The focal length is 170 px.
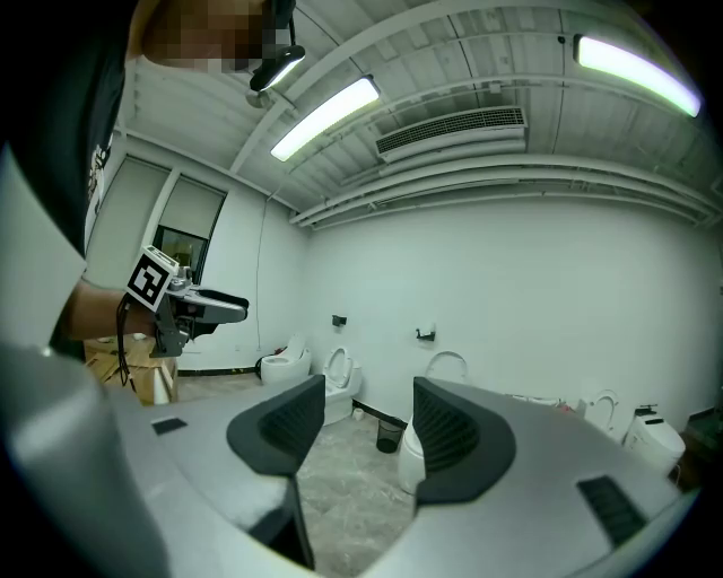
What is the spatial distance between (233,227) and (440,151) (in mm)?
2754

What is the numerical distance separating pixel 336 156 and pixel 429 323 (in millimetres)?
2207

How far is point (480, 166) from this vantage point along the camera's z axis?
109.8cm

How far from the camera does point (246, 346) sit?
2289 millimetres

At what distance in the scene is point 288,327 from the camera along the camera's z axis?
9.369ft

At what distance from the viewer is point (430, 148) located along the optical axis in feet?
4.003

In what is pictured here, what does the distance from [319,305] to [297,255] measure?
106.1 centimetres

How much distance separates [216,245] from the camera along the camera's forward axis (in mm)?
1891

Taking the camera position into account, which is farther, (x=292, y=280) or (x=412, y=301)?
(x=292, y=280)

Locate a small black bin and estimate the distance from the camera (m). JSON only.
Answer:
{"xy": [389, 434], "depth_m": 1.223}

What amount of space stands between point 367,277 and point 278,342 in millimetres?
1922

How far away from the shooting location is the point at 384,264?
206.4 cm

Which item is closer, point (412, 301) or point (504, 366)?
point (504, 366)

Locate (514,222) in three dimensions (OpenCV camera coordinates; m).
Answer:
(1.483, -0.698, 1.264)

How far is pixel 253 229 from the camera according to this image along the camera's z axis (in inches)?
90.42

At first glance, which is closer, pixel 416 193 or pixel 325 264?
pixel 416 193

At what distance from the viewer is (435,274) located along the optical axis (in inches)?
66.18

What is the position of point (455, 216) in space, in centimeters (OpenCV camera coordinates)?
(101.7, -85.5, 163.2)
